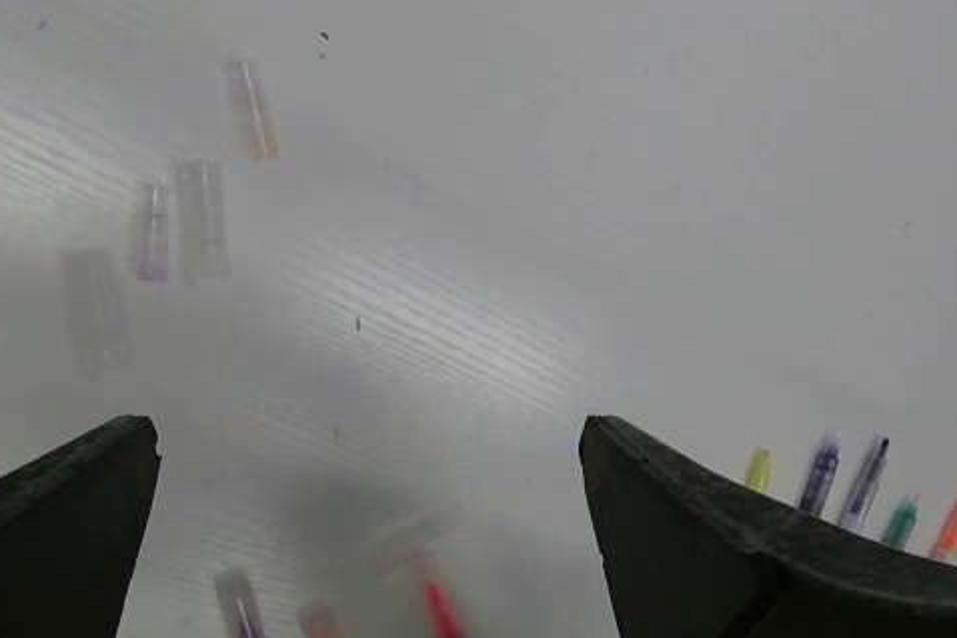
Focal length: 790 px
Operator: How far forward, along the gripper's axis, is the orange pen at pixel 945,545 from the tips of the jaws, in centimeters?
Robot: Roughly 10.9 cm.
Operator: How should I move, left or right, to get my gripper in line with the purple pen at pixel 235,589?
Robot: Left.
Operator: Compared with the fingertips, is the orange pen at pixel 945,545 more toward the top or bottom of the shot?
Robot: Bottom.
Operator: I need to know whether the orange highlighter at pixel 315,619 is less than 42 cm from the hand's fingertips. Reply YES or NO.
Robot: YES.
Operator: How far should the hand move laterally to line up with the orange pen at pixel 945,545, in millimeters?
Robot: Right: 322 mm.
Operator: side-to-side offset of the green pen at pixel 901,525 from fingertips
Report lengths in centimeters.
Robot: Right: 28.5 cm.
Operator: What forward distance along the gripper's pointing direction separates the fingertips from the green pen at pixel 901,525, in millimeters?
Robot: Roughly 110 mm.
